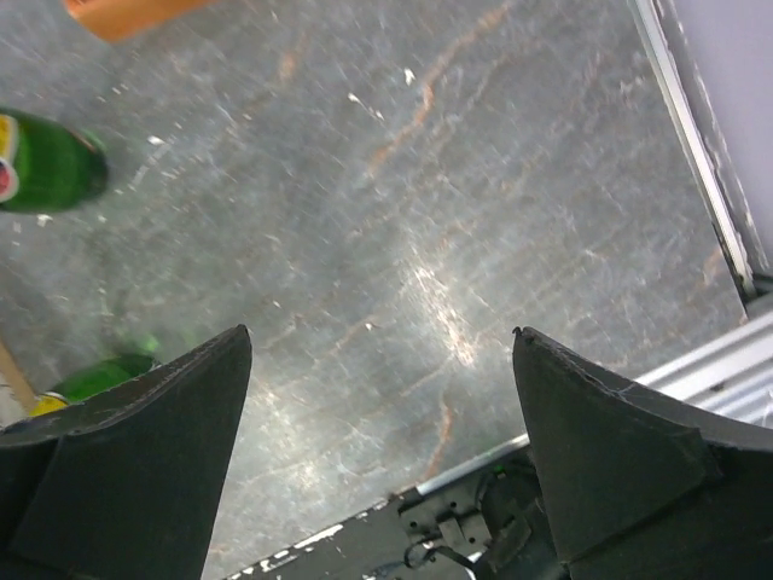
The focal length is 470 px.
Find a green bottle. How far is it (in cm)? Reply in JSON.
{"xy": [52, 166], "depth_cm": 30.0}
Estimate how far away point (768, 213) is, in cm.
43.2
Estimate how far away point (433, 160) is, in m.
0.385
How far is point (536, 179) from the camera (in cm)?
39.1
